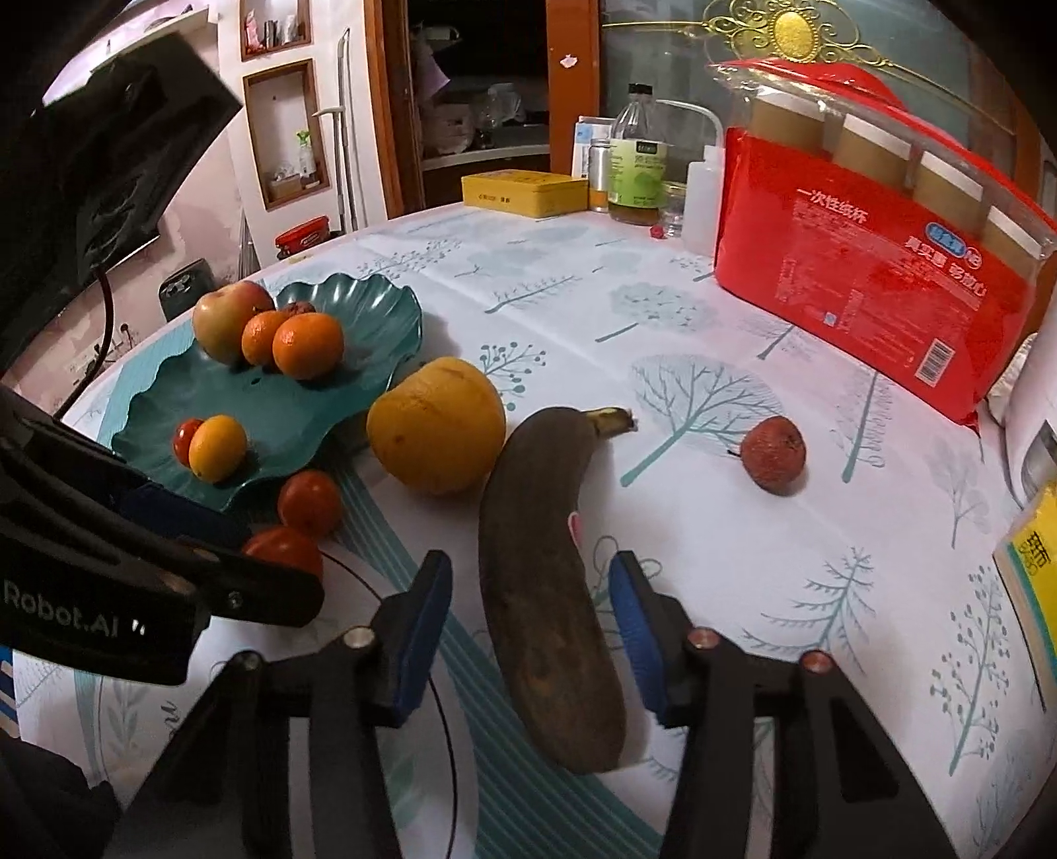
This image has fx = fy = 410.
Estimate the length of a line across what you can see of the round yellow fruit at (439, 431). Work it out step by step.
Actual span ≈ 5.2 cm
Edge pixels: (386, 471), (497, 390)
Span in the image = √((497 − 386)² + (471 − 390)²) = 137 px
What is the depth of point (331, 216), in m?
1.236
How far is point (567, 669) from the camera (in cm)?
9.5
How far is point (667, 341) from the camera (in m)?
0.247
